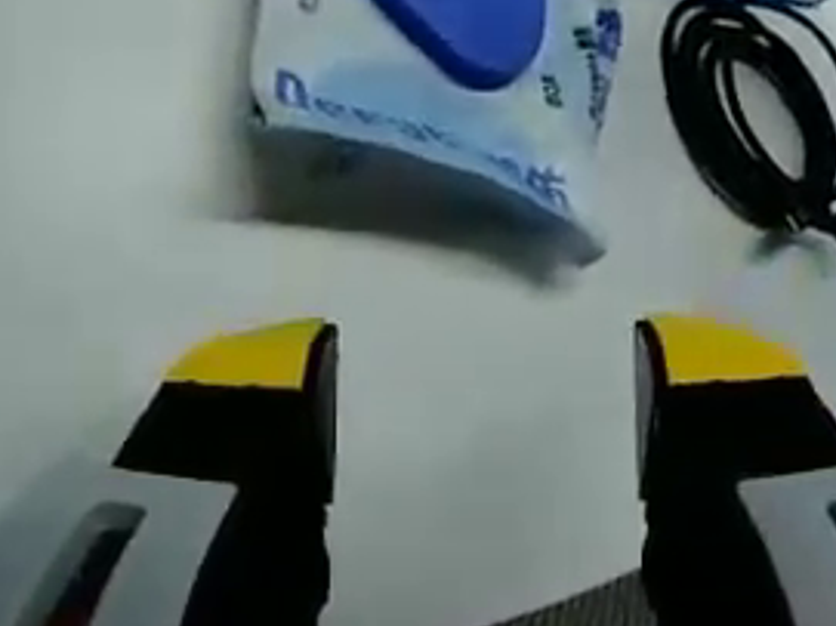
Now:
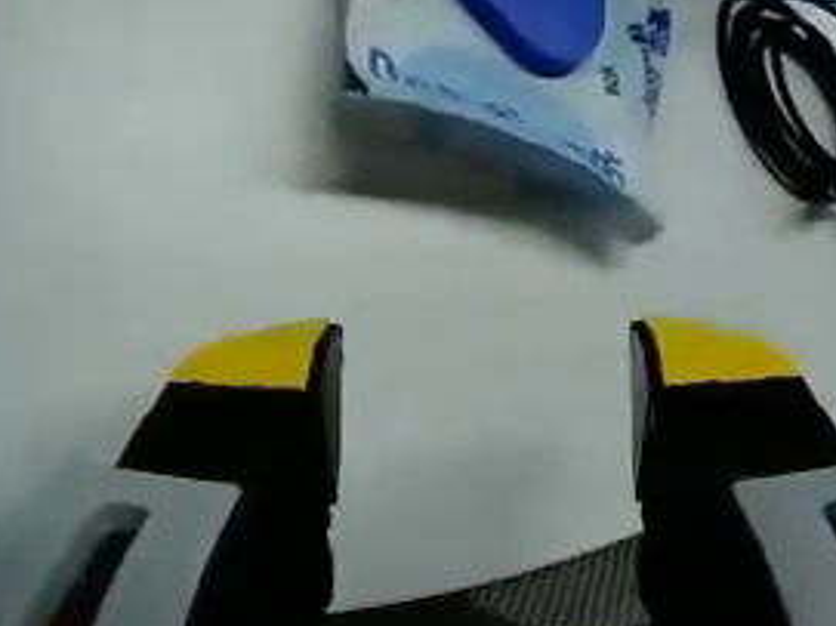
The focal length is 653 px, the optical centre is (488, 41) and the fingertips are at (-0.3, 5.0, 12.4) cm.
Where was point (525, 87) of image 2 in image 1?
[456, 103]
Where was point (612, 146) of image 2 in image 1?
[552, 163]
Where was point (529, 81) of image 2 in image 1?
[460, 95]
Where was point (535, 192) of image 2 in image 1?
[465, 217]
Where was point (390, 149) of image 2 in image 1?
[304, 178]
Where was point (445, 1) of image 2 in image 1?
[368, 14]
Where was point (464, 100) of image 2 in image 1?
[380, 124]
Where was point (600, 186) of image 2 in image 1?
[534, 210]
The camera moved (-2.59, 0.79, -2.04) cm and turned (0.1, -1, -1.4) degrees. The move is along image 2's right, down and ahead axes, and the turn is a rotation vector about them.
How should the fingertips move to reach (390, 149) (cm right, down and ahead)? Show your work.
Same point in image 1: (304, 178)
Lens distortion: too large to triangulate
Depth: about 17.1 cm
Right of the camera = (x - centre x) * depth / focal length = (390 - 488) * 17.1 / 653 = -2.6 cm
Down from the camera = (y - centre y) * depth / focal length = (149 - 41) * 17.1 / 653 = 2.8 cm
From the fingertips = (right, down, depth) - fingertips = (-2.6, 2.8, 17.1) - (-0.3, 5.0, 12.4) = (-2.3, -2.2, 4.7) cm
Between the fingers? no
